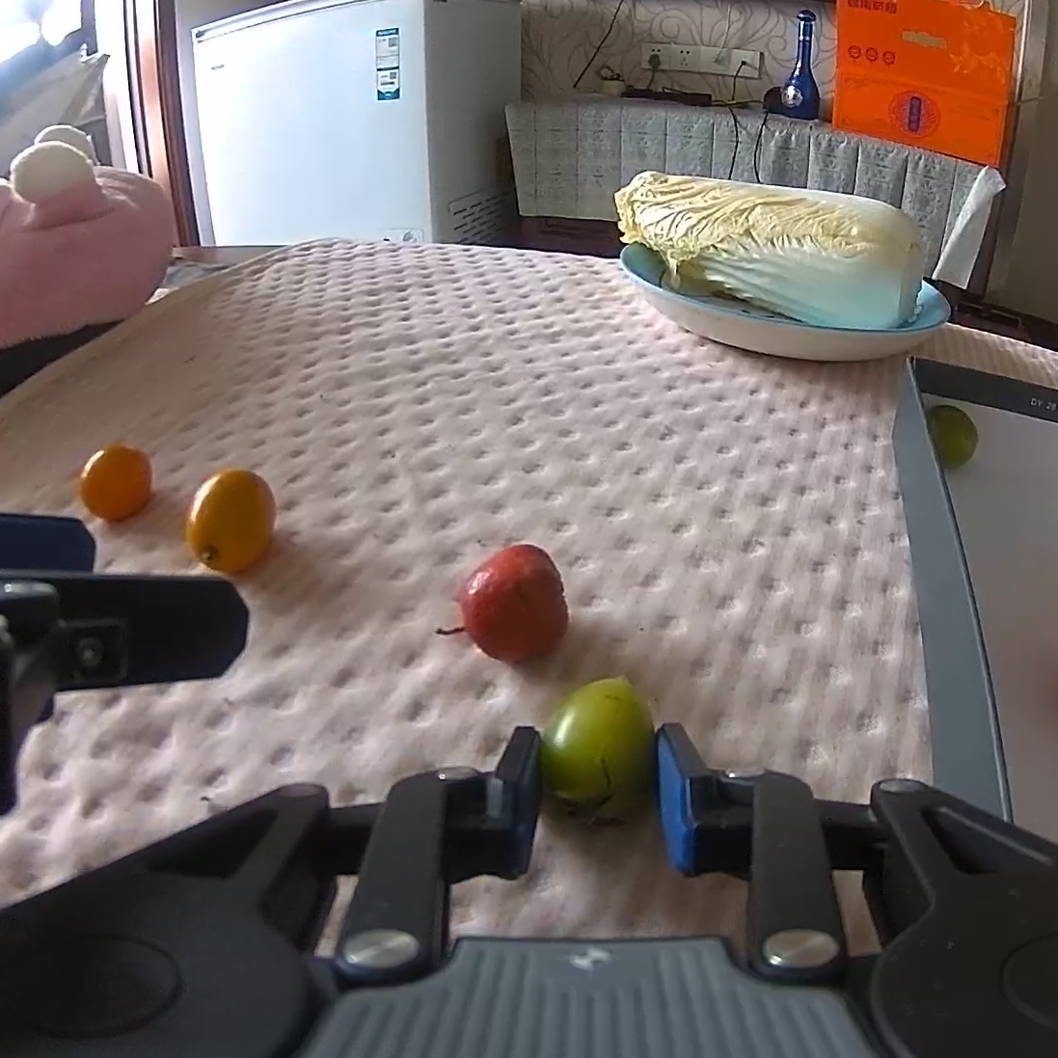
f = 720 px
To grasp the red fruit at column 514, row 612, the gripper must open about 2.8 cm.
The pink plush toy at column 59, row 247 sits 34.0 cm from the camera.
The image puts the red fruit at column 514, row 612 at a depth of 18.9 cm.
